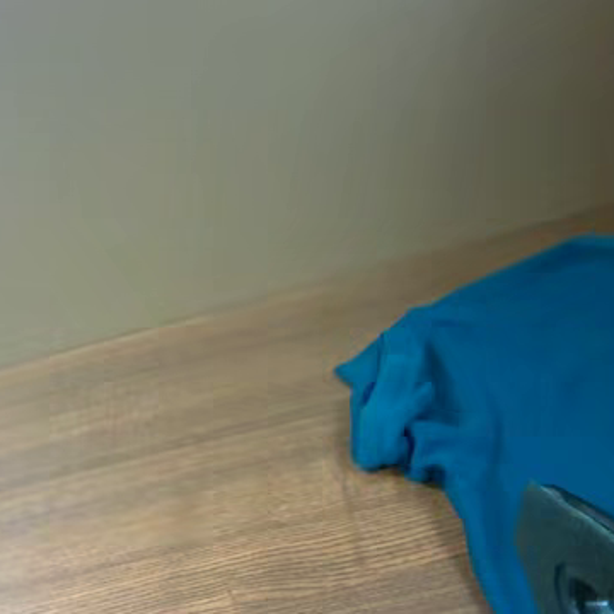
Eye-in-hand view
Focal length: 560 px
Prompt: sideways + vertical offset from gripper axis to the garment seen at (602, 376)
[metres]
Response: The gripper should go 0.234 metres right and 0.131 metres down.

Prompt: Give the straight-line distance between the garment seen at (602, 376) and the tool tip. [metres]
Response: Estimated at 0.370 metres.

